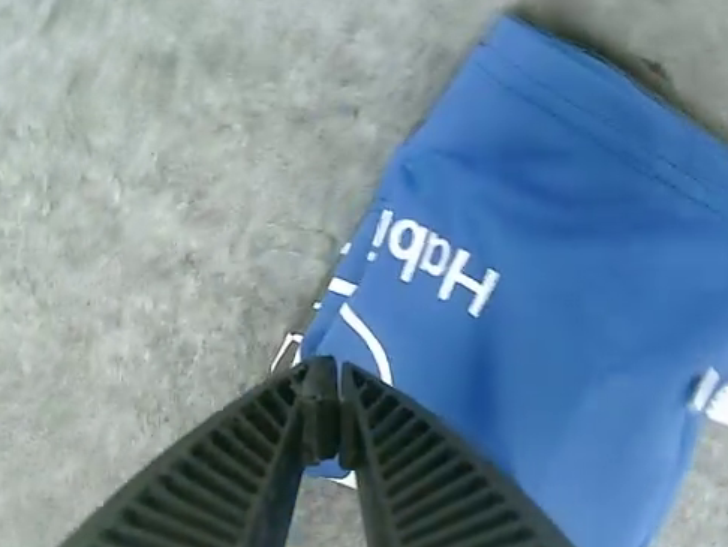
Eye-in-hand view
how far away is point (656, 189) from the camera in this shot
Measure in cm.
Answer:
Approx. 22.6 centimeters.
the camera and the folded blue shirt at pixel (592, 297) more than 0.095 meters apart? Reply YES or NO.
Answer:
YES.
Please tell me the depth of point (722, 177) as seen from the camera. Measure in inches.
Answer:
Approx. 9.0 inches.
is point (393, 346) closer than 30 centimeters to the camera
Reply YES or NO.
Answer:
YES.
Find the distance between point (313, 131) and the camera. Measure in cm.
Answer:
Approx. 24.3 centimeters.
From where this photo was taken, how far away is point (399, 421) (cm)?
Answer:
Approx. 11.5 centimeters.
